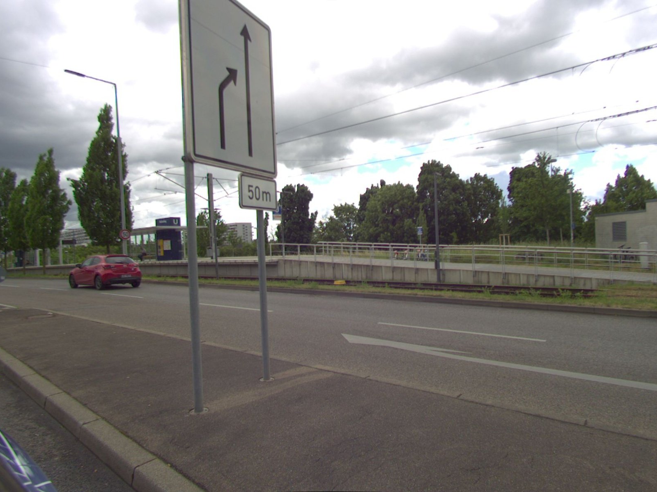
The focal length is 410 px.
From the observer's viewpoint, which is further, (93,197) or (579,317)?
(93,197)

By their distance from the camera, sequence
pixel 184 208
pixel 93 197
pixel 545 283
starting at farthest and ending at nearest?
pixel 93 197
pixel 545 283
pixel 184 208

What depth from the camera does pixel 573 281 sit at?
48.4 ft

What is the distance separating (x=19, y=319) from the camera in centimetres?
899

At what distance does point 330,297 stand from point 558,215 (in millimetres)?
24144

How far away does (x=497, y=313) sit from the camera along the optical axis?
28.9ft

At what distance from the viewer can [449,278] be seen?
17.7 meters

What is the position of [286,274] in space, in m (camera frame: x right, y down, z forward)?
(-2.43, 1.63, 23.82)

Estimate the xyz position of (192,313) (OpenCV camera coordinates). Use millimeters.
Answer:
(-3315, 1618, 10087)

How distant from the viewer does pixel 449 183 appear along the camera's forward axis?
144 ft

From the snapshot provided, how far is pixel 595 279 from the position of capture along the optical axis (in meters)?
14.3

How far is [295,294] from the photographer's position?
45.3 ft

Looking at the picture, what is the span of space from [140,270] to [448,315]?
508 inches

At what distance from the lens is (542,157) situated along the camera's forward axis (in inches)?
1209

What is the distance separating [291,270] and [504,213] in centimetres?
2115

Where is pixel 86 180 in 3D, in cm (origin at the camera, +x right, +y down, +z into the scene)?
(-1452, -386, 2484)

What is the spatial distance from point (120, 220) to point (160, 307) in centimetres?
1712

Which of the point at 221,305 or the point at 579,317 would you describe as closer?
the point at 579,317

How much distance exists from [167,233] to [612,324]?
3333 centimetres

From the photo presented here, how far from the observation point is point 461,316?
343 inches

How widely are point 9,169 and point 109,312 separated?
40.2 m

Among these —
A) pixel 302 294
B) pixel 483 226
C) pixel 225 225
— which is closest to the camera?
pixel 302 294

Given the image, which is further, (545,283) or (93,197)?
(93,197)
